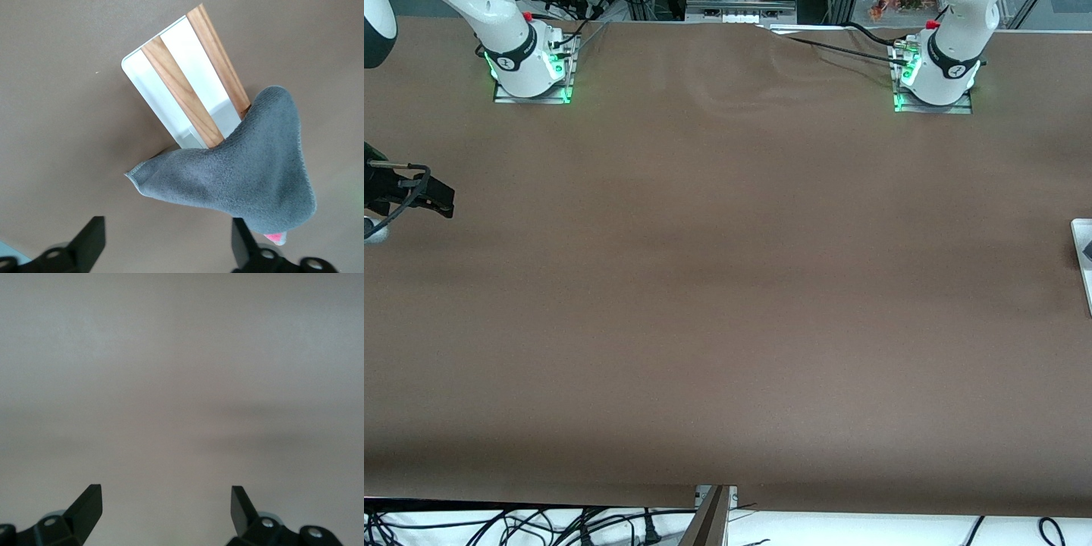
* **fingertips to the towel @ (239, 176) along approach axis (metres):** 0.012
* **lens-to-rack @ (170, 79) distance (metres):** 0.150
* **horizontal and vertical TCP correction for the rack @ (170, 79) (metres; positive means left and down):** [-0.002, -0.104]
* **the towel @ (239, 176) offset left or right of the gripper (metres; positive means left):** -0.054
